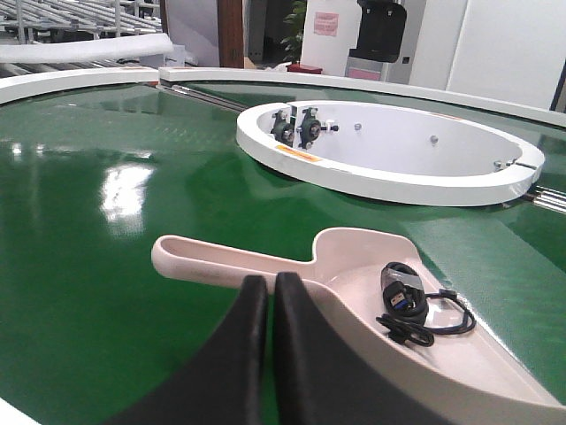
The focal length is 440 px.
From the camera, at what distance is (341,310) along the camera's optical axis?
0.29 meters

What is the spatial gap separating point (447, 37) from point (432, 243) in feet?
11.34

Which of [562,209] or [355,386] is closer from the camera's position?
[355,386]

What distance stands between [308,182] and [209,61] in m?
1.52

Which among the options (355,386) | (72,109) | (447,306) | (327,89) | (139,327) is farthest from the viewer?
(327,89)

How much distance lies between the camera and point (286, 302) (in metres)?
0.10

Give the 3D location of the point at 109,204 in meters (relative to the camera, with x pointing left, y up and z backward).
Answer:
(0.198, -0.014, -0.542)

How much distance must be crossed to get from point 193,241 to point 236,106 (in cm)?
90.5

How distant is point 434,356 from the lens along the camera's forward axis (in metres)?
0.34

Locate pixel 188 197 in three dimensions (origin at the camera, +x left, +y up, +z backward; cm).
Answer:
(10.9, -0.5, -58.6)

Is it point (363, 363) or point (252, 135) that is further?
point (252, 135)

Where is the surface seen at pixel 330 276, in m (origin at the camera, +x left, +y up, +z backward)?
(-0.058, -0.081, -0.424)

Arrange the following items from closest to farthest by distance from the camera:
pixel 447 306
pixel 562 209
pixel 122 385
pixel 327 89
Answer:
1. pixel 122 385
2. pixel 447 306
3. pixel 562 209
4. pixel 327 89

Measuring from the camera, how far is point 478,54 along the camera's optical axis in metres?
3.39

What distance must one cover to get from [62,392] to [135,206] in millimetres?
284

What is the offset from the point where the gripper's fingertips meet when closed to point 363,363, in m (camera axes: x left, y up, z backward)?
(-0.016, 0.001, 0.045)

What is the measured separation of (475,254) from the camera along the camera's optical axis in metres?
0.51

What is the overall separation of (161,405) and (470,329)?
0.37 m

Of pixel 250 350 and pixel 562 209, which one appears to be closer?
pixel 250 350

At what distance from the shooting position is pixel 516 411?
0.25 m

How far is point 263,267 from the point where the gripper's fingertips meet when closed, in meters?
0.19

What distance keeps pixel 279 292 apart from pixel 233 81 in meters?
1.50

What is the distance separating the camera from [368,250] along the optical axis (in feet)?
1.46

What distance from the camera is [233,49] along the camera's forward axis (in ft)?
6.38

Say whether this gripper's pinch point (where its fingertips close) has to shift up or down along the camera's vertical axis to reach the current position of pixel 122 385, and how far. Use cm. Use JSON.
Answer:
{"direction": "down", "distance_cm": 9.7}

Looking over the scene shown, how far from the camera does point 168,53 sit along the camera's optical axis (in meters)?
1.77

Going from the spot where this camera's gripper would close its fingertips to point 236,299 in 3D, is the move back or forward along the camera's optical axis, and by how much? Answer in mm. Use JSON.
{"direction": "back", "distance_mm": 21}
